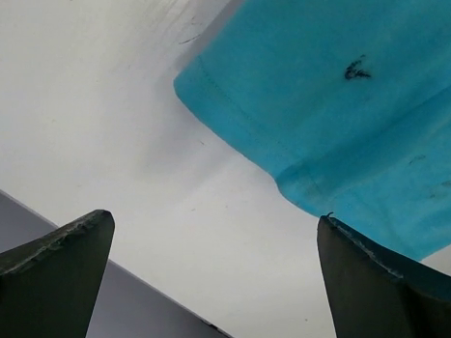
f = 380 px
1. What side-to-side motion aligns the claw with the folded t-shirt at pixel (x=382, y=91)?
(1) left 0.073 m
(2) right 0.073 m
(2)
2. Would moving the gripper 0.03 m in its pointing direction leave it still before the folded t-shirt at pixel (x=382, y=91)?
(1) Yes
(2) No
(1)
